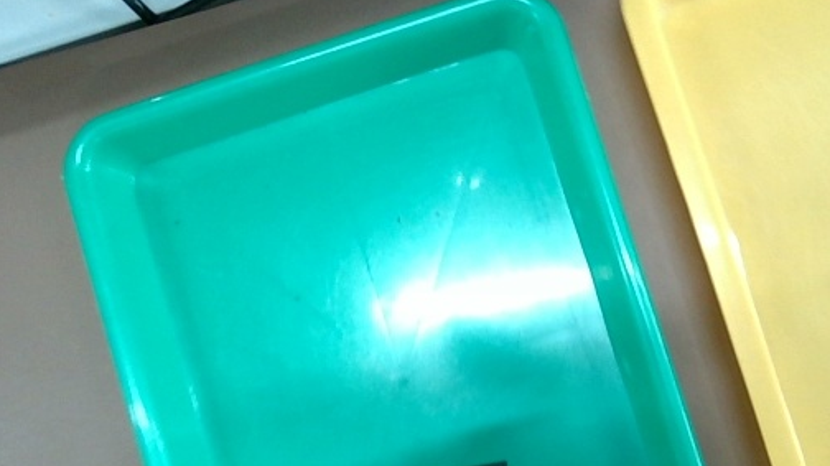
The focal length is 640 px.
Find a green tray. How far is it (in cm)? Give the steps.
Pixel: (356, 242)
Endpoints: (140, 450), (644, 290)
Span in pixels = sqrt((644 - 140)^2 + (450 - 290)^2) = 529 px
True span: about 24.9 cm
Depth = focal length * true span / span in pixels = 640 * 24.9 / 529 = 30.1 cm
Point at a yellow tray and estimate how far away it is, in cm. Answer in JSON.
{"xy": [825, 46], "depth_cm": 31.6}
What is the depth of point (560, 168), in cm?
31.7
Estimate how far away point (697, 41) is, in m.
0.319
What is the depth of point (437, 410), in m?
0.319
